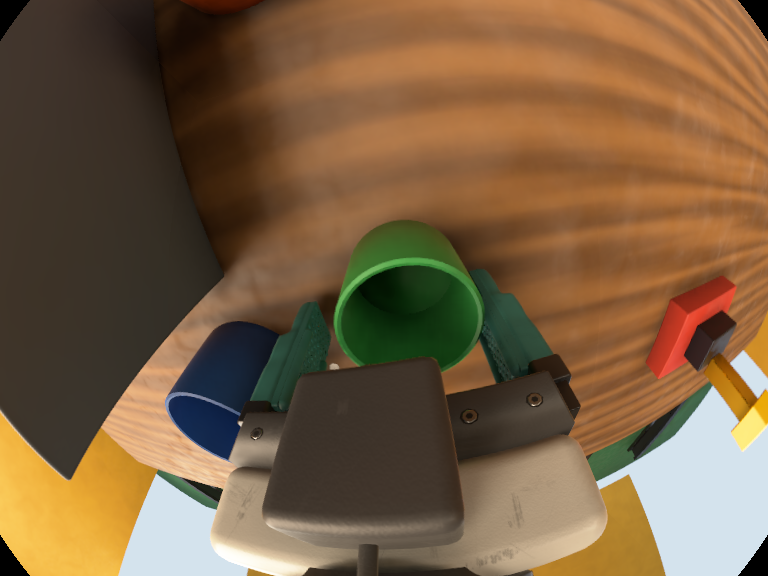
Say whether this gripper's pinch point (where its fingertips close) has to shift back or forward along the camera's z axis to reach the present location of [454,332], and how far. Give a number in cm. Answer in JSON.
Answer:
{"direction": "back", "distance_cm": 2.7}

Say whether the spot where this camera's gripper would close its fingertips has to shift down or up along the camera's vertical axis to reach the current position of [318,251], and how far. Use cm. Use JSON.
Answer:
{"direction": "up", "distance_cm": 3.1}

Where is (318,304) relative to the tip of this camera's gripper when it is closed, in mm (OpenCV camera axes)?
(-48, 0, 11)

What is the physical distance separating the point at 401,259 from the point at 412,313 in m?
0.078

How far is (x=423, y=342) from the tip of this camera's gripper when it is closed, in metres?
0.028

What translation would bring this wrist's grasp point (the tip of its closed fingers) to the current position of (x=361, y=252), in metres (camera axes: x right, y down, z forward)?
(-0.017, -0.026, -0.037)

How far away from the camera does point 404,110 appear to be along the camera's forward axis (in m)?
0.114

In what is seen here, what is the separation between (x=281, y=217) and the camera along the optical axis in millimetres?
142

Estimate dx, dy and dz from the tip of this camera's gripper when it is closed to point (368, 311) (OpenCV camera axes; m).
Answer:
(-0.015, 0.003, -0.002)

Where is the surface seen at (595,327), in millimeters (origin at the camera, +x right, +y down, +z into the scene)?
(175, 33, 179)

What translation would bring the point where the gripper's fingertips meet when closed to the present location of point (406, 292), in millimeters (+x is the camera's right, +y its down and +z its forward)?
(7, -8, 3)

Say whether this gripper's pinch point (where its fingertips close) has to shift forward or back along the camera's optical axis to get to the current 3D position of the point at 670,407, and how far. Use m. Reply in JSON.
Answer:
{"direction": "forward", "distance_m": 0.130}

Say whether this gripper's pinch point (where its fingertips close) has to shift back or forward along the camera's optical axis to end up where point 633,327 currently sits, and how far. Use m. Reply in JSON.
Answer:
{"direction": "forward", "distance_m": 0.023}

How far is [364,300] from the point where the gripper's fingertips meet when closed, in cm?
1.9

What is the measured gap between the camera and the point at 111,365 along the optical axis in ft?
0.219

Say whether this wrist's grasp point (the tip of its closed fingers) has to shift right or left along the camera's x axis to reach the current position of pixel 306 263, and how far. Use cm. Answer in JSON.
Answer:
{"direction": "left", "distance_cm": 5.2}

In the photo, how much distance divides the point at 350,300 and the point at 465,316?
0.187 feet

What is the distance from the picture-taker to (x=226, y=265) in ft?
0.511

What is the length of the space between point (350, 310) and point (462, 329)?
0.180ft

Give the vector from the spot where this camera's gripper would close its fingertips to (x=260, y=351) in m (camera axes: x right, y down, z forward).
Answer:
(-0.085, 0.030, 0.001)
